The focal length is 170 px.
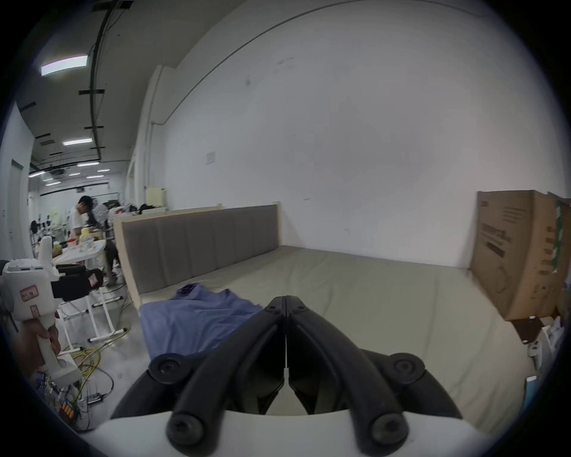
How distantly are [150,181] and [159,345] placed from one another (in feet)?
14.424

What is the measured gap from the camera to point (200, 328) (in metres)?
0.426

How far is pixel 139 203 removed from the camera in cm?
300.2

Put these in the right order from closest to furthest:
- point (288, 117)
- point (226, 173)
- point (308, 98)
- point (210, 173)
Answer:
point (308, 98) < point (288, 117) < point (226, 173) < point (210, 173)

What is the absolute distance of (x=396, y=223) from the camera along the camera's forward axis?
0.949 m

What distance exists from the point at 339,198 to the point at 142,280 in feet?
4.270

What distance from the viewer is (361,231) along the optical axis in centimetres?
110.2

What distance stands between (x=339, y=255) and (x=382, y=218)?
1.295 feet

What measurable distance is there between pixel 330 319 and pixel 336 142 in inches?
44.20

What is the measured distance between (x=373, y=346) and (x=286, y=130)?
5.001 ft

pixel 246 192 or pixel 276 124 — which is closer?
pixel 276 124

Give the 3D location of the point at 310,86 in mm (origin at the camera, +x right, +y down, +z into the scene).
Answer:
(216, -1204, 1092)

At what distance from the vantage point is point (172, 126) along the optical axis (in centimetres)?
278.2

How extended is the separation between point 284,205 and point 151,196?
3.421m

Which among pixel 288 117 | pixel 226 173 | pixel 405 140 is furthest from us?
pixel 226 173

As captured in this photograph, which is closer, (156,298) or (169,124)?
(156,298)

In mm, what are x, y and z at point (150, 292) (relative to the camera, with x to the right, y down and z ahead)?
(-671, 316, 626)

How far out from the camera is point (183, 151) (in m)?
2.478

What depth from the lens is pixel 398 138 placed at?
0.833m

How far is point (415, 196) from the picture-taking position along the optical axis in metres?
0.846

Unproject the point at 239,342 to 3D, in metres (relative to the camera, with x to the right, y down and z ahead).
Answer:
(-0.020, 0.050, 0.062)

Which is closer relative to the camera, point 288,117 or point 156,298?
point 156,298

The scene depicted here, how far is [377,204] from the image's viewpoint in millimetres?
1011
